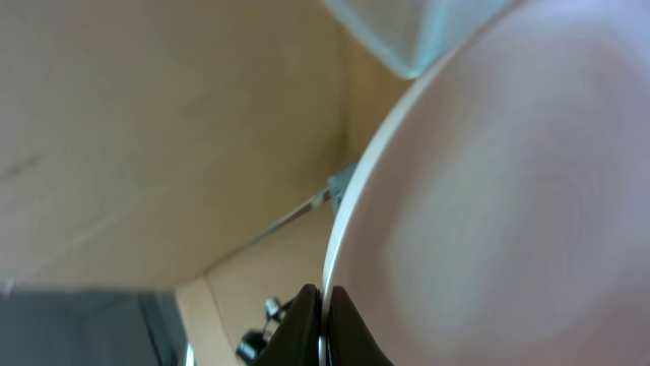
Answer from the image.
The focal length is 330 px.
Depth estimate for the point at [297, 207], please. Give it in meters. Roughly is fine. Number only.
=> 1.20
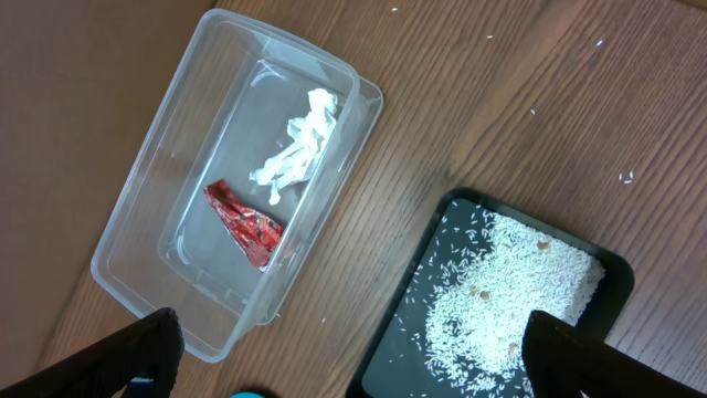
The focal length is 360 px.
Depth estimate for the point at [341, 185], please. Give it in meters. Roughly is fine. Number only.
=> 0.43
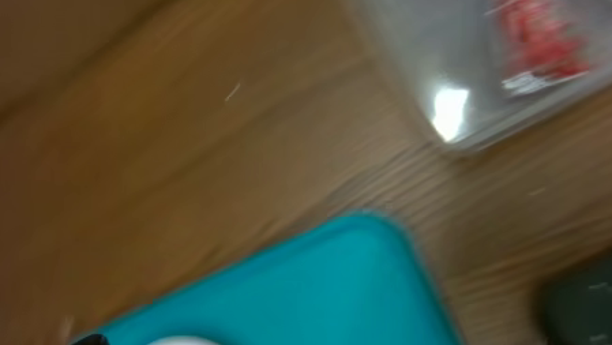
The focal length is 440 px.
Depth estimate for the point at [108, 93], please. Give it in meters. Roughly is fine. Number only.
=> 0.50
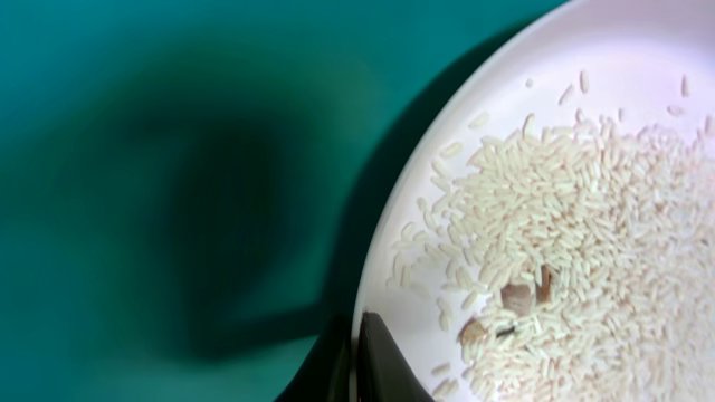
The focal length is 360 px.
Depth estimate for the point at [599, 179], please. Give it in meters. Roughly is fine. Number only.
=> 0.12
